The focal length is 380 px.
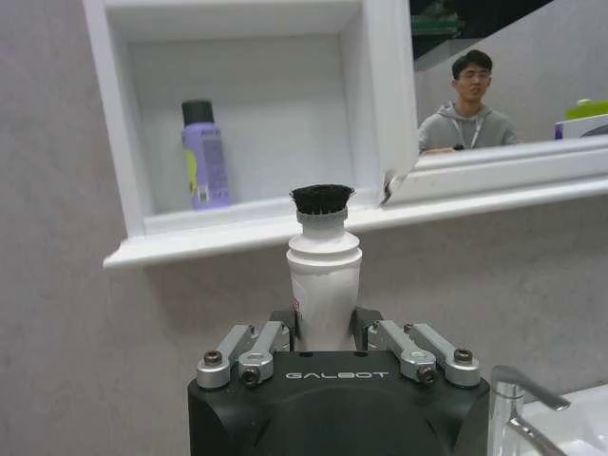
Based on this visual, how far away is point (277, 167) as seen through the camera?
0.497m

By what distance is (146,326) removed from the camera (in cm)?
49.5

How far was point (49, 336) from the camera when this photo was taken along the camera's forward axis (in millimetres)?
472

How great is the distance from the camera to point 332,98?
50.0cm

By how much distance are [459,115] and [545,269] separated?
331 mm

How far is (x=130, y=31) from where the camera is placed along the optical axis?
1.310 feet

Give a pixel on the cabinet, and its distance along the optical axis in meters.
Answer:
(238,236), 0.399 meters

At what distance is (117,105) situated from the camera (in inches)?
14.35

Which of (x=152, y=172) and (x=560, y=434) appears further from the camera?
(x=560, y=434)

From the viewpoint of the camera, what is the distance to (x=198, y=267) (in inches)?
19.61

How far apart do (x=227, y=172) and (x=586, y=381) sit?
2.391ft

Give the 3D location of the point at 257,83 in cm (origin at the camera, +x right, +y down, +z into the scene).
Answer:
(-6.0, -19.2, 47.8)

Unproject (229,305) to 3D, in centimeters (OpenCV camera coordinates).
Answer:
(-10.4, 10.0, 51.4)

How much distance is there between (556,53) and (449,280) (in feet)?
1.171

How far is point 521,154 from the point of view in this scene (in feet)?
1.504

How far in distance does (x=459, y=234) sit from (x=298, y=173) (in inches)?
10.57

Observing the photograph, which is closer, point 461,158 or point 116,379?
point 461,158

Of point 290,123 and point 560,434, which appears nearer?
point 290,123
